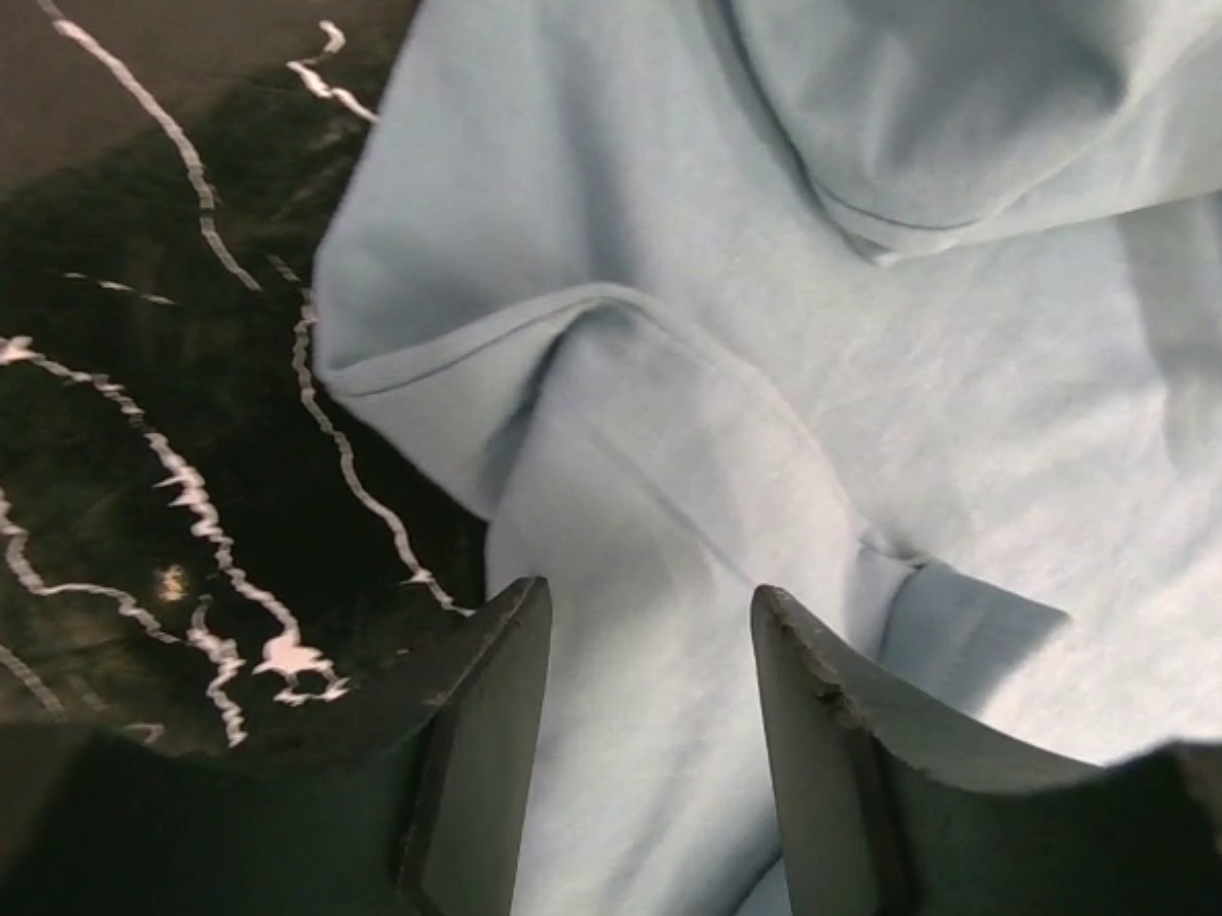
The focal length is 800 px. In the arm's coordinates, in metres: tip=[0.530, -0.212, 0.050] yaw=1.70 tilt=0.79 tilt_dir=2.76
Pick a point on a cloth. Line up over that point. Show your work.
Cloth: at (1011, 450)
Going straight down, the gripper lands at: (630, 590)
Offset right in the image ≈ 0.126 m
Offset up in the image ≈ 0.020 m
Image right, in the arm's axes = (cos(yaw), sin(yaw)) = (cos(1.70), sin(1.70)) = (-0.129, 0.992)
Image up, in the arm's axes = (-sin(yaw), cos(yaw)) = (-0.992, -0.129)
Move = offset right * image right + offset up * image up = 0.126 * (-0.129, 0.992) + 0.020 * (-0.992, -0.129) = (-0.036, 0.122) m
Goal = tip + move = (0.530, -0.212) + (-0.036, 0.122) = (0.494, -0.090) m
Length of the move = sqrt((-0.036)^2 + 0.122^2) = 0.127 m
Lined up before moving (within 0.02 m)? 0.127 >= 0.02, so no
